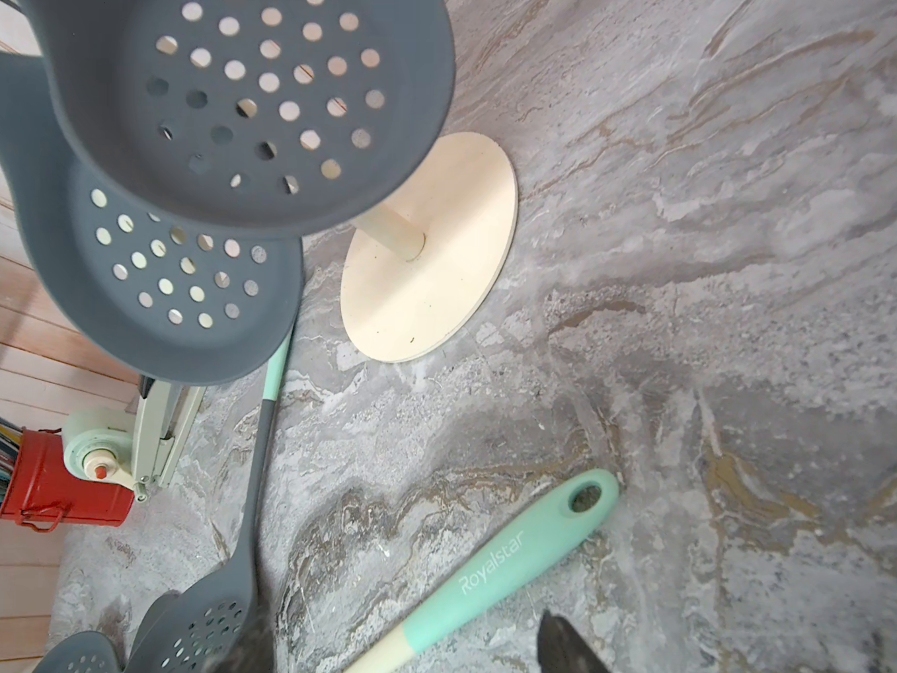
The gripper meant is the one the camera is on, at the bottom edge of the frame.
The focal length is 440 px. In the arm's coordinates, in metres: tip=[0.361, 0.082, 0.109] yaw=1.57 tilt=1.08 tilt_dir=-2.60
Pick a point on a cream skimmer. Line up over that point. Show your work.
Cream skimmer: pixel (495, 570)
Where the gripper would land: (597, 623)
Offset right in the image: about -0.032 m
Offset up in the image: about 0.017 m
Image right, in the arm's axes = (cos(yaw), sin(yaw)) = (cos(1.57), sin(1.57)) = (0.001, 1.000)
Image up, in the arm's axes = (-sin(yaw), cos(yaw)) = (-1.000, 0.001)
Move = offset right * image right + offset up * image up = -0.032 * (0.001, 1.000) + 0.017 * (-1.000, 0.001) = (-0.017, -0.032) m
Target = tip + move = (0.361, 0.082) + (-0.017, -0.032) = (0.344, 0.050) m
Length of the move = sqrt((-0.017)^2 + (-0.032)^2) = 0.036 m
Lined up to begin with (within 0.02 m)? 0.036 >= 0.02, so no
